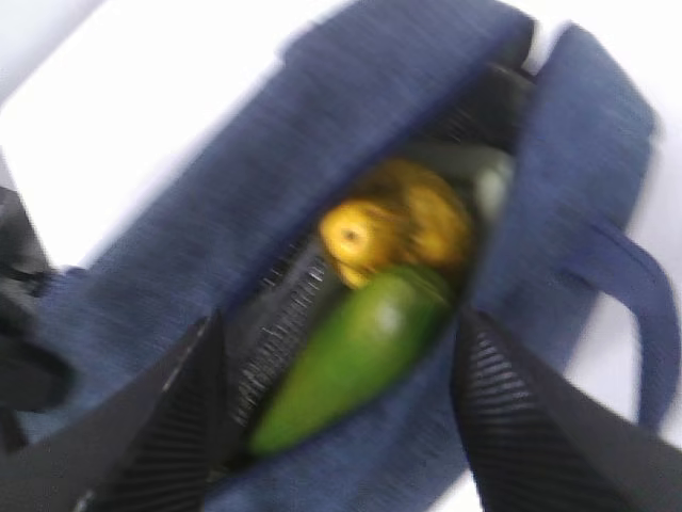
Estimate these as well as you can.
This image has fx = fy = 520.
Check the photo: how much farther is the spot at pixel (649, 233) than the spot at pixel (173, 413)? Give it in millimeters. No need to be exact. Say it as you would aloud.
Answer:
two hundred one millimetres
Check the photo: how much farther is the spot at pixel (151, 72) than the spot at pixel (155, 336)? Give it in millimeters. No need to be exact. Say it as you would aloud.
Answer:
three hundred sixteen millimetres
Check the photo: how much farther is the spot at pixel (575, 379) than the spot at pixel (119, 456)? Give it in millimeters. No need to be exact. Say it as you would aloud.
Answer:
two hundred fifteen millimetres
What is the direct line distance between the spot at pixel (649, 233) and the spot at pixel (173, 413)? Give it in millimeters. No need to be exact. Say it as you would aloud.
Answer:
two hundred eighty-one millimetres
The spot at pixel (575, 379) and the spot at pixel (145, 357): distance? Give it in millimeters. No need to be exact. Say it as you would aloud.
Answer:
two hundred twenty millimetres
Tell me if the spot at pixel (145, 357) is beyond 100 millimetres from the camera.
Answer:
yes
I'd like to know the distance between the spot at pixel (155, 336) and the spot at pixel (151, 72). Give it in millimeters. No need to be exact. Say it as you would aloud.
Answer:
three hundred eighty-six millimetres
